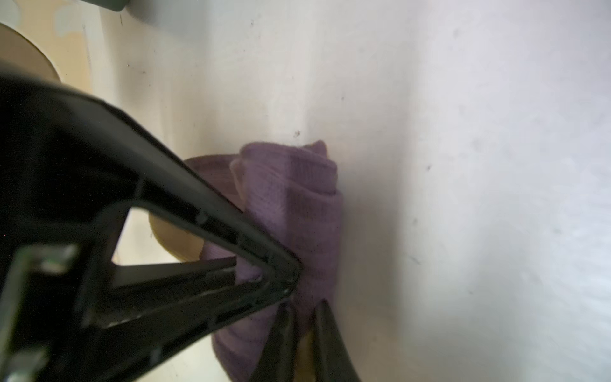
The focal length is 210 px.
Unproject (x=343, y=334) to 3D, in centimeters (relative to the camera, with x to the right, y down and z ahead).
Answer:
(1.9, 6.7, 10.6)

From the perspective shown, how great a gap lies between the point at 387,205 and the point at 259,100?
0.274 ft

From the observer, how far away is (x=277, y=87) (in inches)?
4.21

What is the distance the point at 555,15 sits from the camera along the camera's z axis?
0.166ft

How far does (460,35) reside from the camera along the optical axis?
6.1cm

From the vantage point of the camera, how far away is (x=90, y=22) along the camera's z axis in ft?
1.084

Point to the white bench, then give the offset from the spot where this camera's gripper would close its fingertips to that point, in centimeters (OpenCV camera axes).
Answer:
(463,166), offset (5.0, -5.8, -2.9)

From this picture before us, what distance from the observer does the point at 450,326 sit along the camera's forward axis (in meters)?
0.076

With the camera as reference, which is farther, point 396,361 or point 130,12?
point 130,12

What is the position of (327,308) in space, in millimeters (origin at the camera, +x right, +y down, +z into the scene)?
(9, 44, 86)

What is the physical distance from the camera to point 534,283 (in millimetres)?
60

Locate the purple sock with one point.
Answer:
(298, 204)

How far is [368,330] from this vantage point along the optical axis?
97 mm

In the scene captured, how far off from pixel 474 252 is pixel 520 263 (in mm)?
10

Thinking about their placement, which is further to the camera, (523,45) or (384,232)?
(384,232)

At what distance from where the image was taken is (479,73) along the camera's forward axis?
0.060 m

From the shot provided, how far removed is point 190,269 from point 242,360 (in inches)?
1.84

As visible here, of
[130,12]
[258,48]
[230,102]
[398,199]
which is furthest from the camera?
[130,12]

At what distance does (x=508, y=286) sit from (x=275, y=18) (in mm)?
134
